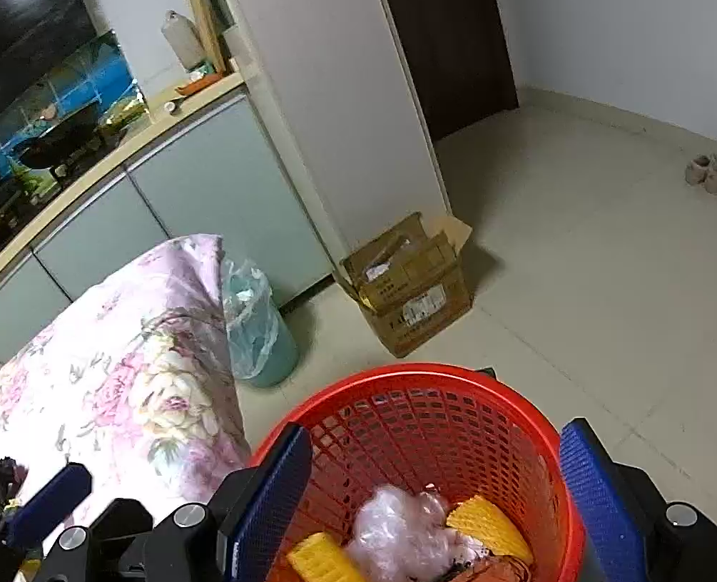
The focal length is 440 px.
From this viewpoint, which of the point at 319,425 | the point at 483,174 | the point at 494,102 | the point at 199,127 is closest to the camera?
the point at 319,425

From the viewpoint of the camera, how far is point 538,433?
0.208 m

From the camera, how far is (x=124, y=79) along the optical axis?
131.6cm

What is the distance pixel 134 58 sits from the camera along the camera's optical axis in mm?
1297

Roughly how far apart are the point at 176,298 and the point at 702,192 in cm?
157.7

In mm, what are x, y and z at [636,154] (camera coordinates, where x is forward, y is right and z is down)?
(1433, 1072, -571)

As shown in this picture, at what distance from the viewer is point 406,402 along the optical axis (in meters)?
0.283

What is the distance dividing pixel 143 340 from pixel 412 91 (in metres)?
0.863

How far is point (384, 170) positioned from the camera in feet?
3.468

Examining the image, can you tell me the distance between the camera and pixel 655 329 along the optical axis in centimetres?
89.6

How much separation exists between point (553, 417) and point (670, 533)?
35.98 inches

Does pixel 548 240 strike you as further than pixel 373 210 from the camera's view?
Yes

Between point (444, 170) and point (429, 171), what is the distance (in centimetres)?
76.1

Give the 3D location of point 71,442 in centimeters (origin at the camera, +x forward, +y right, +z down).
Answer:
(32.6, -27.4, 13.0)

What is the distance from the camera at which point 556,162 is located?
61.88 inches

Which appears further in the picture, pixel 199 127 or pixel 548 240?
pixel 548 240

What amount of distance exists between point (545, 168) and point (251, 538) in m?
1.751

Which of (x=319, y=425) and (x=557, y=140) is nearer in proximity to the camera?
(x=319, y=425)

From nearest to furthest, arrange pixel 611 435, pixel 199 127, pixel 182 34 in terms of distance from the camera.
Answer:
1. pixel 611 435
2. pixel 199 127
3. pixel 182 34

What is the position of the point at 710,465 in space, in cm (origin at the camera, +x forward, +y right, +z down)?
(61.8, 69.3, 34.9)

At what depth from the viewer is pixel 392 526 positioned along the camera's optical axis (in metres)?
0.288

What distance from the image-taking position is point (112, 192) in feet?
3.369

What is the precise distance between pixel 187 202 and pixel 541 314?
39.52 inches
